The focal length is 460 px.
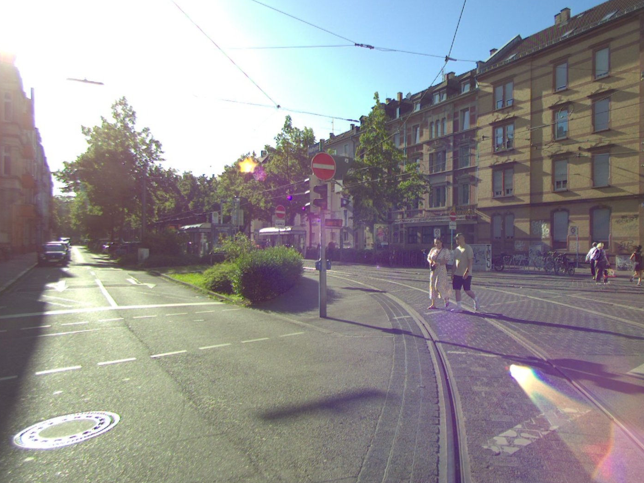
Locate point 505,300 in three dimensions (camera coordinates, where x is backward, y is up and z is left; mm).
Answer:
(-11049, -1408, -4556)

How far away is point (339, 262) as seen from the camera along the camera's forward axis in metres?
30.8

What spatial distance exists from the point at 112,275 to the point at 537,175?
3135 cm

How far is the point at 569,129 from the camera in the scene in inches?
1312

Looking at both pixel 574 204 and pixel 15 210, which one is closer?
pixel 574 204

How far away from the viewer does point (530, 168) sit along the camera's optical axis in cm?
3627

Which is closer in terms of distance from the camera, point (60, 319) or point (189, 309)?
point (60, 319)

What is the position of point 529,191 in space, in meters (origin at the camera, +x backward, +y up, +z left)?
(-36.38, 3.94, -16.99)

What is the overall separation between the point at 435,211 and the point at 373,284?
106ft

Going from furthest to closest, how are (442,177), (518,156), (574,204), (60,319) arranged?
1. (442,177)
2. (518,156)
3. (574,204)
4. (60,319)

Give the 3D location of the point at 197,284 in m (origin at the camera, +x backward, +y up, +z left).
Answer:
(-16.74, -1.51, 4.46)

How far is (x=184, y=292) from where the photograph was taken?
1410cm

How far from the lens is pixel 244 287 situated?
507 inches

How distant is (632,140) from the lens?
29.4 meters

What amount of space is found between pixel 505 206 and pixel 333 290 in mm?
29223

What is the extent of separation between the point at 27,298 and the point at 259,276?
19.6 feet

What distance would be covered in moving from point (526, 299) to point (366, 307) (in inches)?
173

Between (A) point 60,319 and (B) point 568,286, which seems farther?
(B) point 568,286

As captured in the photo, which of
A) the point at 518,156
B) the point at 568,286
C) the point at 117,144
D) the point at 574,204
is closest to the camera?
the point at 568,286

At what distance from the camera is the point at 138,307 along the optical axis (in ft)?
34.2

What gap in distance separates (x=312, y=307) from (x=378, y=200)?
30969 millimetres

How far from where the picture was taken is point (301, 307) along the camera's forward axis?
10.2m

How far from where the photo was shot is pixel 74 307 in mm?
10517
